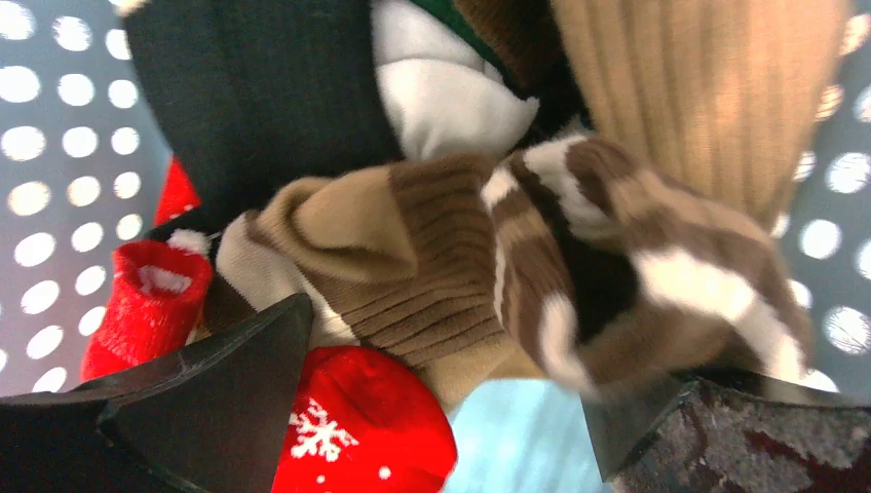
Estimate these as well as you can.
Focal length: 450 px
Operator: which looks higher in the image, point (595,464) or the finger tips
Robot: The finger tips.
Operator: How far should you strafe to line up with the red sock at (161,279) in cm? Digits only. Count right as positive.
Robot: -8.1
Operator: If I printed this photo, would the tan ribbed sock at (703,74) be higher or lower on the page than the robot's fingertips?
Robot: Higher.
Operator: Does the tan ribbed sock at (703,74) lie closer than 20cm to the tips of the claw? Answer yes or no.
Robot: Yes.
